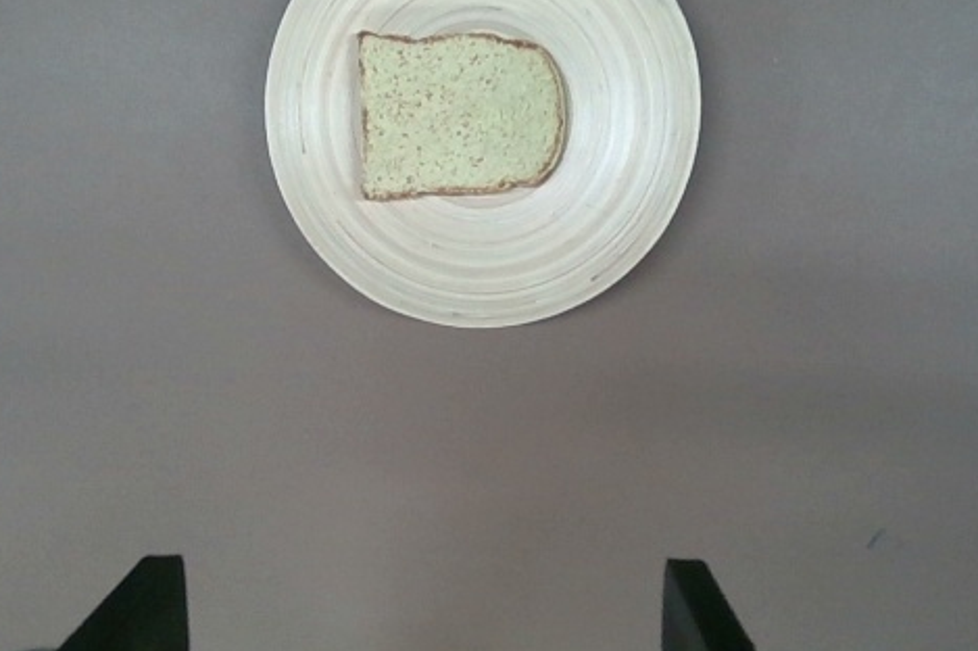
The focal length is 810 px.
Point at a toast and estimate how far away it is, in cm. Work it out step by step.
Position in the image: (459, 115)
Opposite edges: (361, 116), (566, 116)
Apparent size = 566 - 361 = 205 px
True size ≈ 14.4 cm
Depth = focal length · true size / apparent size = 810 · 14.4 / 205 = 56.9 cm
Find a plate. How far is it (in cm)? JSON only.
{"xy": [626, 105], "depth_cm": 56.6}
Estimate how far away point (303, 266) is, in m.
0.628
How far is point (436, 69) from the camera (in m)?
0.565
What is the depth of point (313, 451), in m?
0.653
